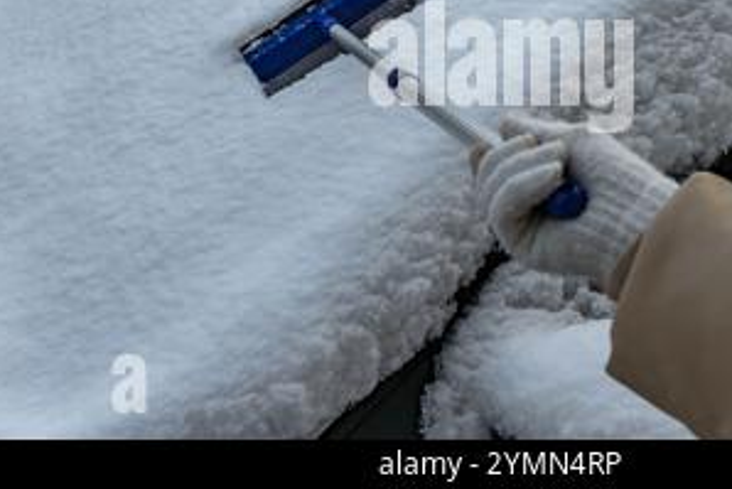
* **straight-line distance point column 625, row 190 to the snow brush at column 345, row 35 (feet):** 1.6
* **spatial distance point column 313, row 3 to point column 347, row 6 (feet):** 0.2
* **the snow brush at column 345, row 35 distance from lens (feet):** 6.9
* **camera depth of the white glove at column 544, row 175 (feet):** 5.7
* **farther-by point column 347, row 6 vs point column 625, row 190 (feet):** 1.3
